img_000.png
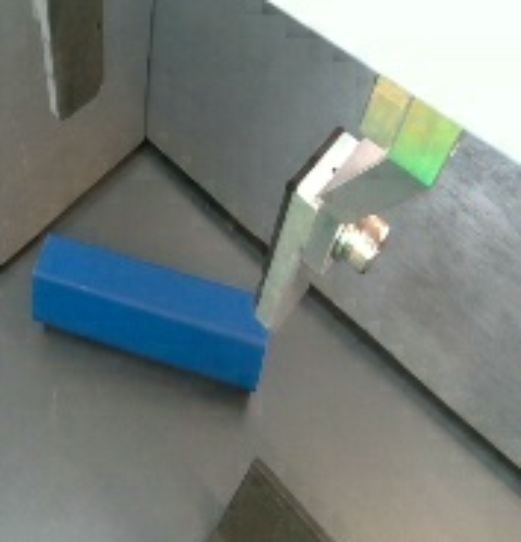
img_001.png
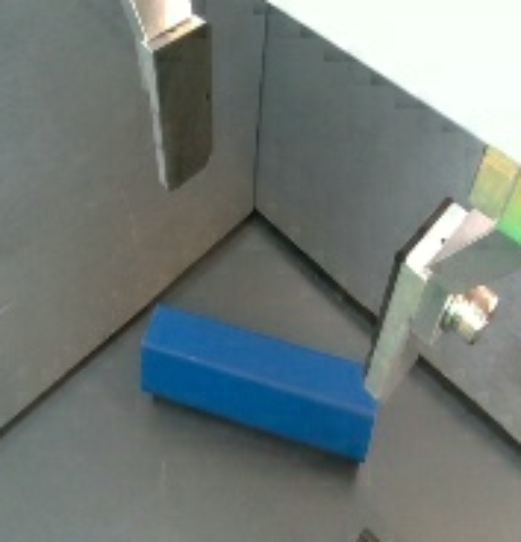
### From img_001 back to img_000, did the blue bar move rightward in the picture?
no

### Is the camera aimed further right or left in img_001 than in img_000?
left

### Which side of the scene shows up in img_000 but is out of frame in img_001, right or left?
right

